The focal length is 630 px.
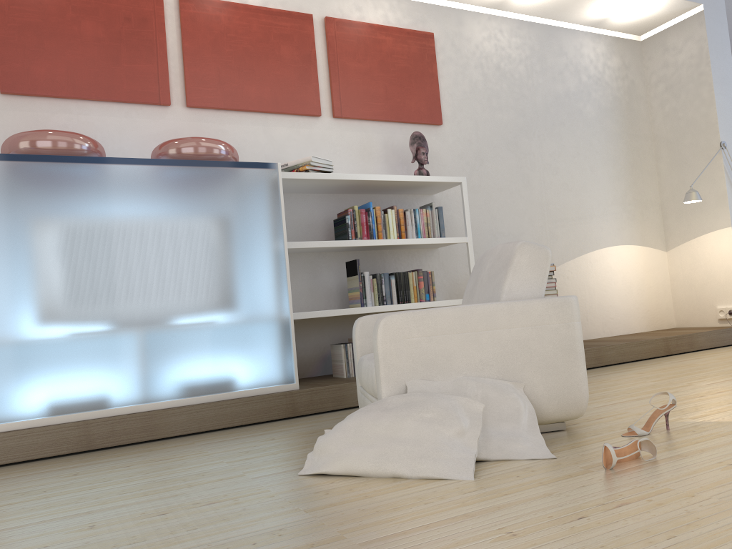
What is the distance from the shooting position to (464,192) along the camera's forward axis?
4.83 meters

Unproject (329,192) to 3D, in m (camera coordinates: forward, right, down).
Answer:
(4.77, -0.27, -0.62)

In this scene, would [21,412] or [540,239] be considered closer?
[21,412]

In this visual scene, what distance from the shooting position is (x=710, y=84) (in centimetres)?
602

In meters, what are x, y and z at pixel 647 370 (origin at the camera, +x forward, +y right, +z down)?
(4.53, 2.01, 0.69)

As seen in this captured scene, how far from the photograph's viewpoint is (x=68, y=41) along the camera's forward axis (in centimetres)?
403

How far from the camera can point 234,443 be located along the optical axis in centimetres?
314

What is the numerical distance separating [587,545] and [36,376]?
9.13ft

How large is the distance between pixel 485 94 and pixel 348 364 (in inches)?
111

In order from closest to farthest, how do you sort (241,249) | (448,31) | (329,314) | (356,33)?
(241,249), (329,314), (356,33), (448,31)

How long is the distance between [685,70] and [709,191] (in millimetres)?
1231

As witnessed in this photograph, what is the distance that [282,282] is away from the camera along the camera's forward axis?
385cm

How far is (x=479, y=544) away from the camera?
153 cm

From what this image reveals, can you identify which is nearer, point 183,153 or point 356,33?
point 183,153

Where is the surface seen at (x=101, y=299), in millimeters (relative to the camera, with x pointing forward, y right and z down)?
(3373, -1409, 135)

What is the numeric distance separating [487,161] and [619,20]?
86.3 inches

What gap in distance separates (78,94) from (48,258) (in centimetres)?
131

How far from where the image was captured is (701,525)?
1.52m

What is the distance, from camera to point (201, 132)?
4.40 metres

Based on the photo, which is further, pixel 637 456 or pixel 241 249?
pixel 241 249

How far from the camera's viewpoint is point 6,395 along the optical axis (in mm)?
3129

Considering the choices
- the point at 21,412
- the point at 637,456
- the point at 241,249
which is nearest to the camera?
the point at 637,456

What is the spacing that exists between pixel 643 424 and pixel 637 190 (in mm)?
4292
